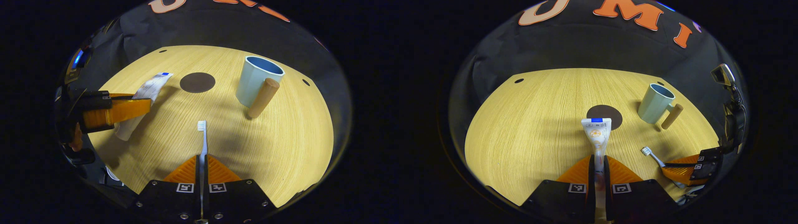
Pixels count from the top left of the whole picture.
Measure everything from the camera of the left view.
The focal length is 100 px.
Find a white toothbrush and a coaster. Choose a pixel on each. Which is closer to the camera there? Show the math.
White toothbrush: pixel (205, 146), depth ≈ 14.9 cm
Coaster: pixel (197, 82), depth ≈ 24.4 cm
Comparison: 14.9 < 24.4
Closer: white toothbrush
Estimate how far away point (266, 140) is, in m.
0.148
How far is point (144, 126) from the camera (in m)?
0.179
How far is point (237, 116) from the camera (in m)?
0.180
